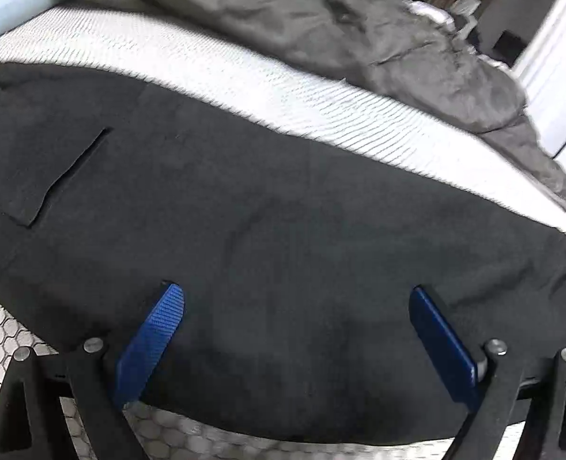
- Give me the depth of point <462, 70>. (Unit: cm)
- Depth: 55.8 centimetres.
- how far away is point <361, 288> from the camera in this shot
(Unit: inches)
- It's 7.9 inches away.
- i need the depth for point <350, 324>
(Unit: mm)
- I'd estimate 179 millimetres.
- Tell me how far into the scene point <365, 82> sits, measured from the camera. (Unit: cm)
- Close to 44.0 centimetres.
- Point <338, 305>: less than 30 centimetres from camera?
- Yes
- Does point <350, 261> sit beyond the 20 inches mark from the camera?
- No
